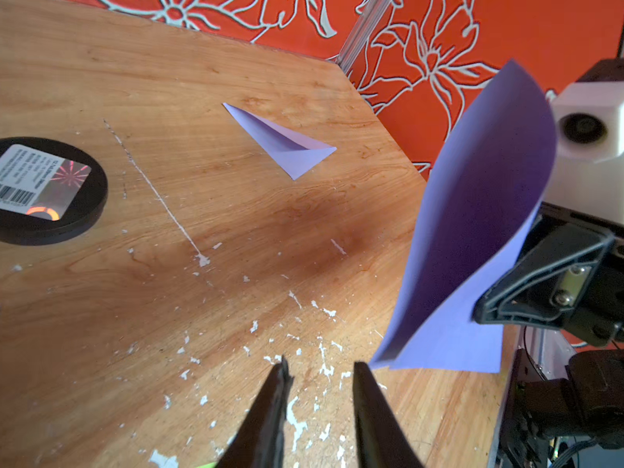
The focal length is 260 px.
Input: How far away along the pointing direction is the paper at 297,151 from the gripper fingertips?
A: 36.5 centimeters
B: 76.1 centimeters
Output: A: 36.5 centimeters
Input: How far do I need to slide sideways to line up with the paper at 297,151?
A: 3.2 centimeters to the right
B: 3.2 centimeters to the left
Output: B: 3.2 centimeters to the left
